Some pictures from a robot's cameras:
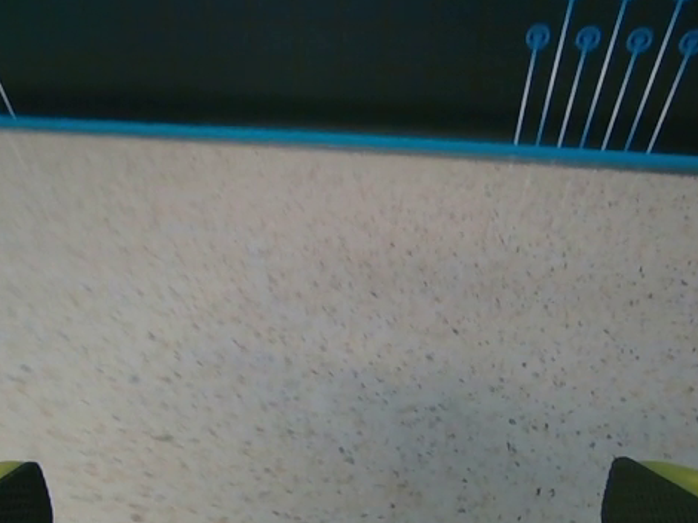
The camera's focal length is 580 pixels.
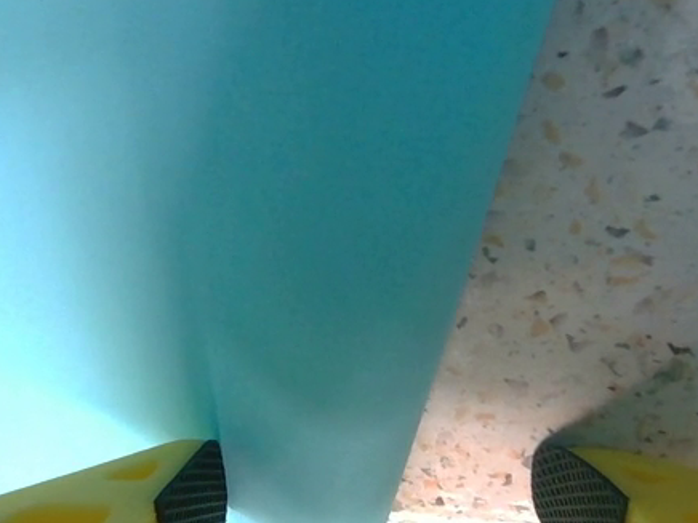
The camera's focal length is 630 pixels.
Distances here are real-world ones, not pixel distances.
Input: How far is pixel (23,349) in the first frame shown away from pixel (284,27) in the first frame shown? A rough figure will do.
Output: The direct distance between pixel (23,349) in the first frame shown and pixel (284,27) in the first frame shown works out to 319 millimeters.
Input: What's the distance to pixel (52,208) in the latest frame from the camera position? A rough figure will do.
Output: Pixel (52,208) in the latest frame lies at roughly 90 millimeters from the camera.
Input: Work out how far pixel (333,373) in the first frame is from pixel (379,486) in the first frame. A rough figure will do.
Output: The Euclidean distance from pixel (333,373) in the first frame to pixel (379,486) in the first frame measures 73 millimeters.
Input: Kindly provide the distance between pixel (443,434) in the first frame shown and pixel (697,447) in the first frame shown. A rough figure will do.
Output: The direct distance between pixel (443,434) in the first frame shown and pixel (697,447) in the first frame shown works out to 129 millimeters.
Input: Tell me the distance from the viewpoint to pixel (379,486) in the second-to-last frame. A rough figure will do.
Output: Relative to the camera, pixel (379,486) in the second-to-last frame sits at a depth of 290 millimeters.
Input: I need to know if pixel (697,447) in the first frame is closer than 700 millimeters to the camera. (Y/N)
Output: Y
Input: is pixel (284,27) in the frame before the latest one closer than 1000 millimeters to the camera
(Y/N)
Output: Y
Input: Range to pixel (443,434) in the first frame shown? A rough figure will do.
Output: Along the camera's viewing axis, pixel (443,434) in the first frame shown is 311 millimeters out.
